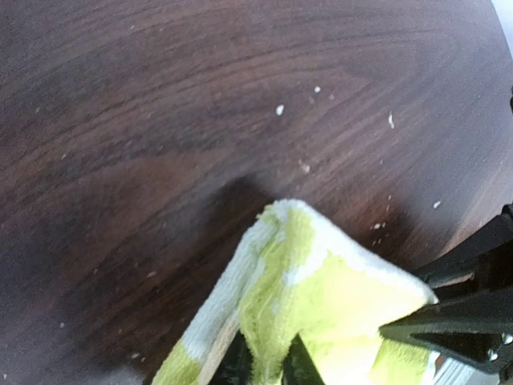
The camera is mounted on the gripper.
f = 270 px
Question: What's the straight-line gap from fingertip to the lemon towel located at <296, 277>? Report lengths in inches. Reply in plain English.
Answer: The separation between the fingertips and the lemon towel located at <296, 277> measures 1.6in.

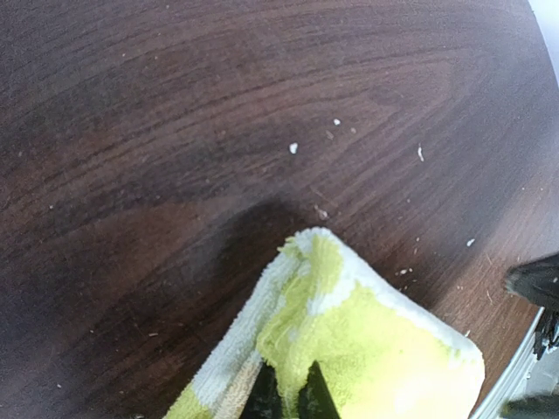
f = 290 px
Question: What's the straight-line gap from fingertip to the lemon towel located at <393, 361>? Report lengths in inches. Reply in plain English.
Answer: The separation between the fingertips and the lemon towel located at <393, 361> measures 1.4in.

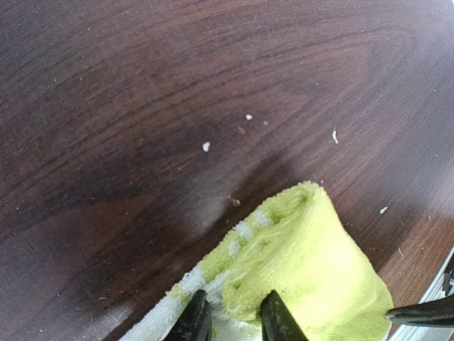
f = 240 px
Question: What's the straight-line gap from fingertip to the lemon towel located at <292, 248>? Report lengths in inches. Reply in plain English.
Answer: The separation between the fingertips and the lemon towel located at <292, 248> measures 1.4in.

